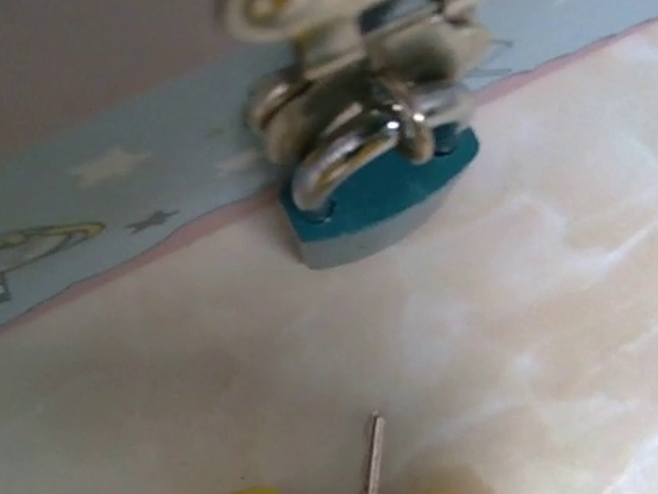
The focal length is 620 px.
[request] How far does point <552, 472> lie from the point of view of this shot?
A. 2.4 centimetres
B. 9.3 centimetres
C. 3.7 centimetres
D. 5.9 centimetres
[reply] B
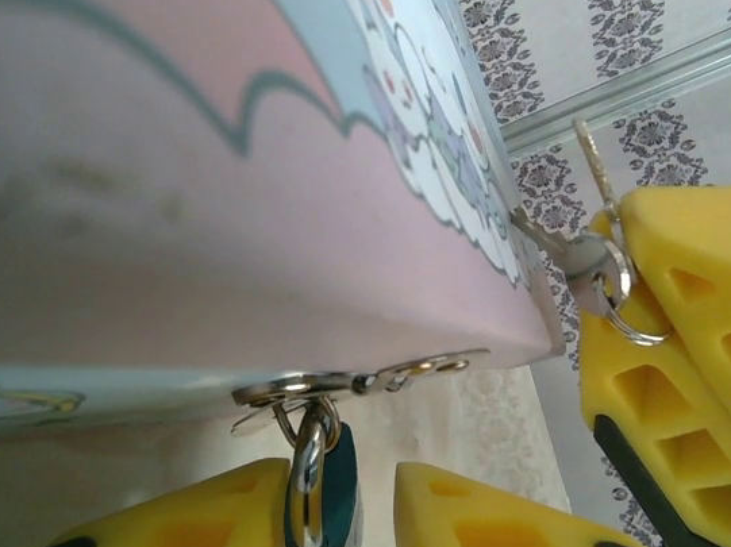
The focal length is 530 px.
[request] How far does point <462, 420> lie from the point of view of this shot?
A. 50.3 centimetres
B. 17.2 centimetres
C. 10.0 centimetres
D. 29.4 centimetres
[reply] D
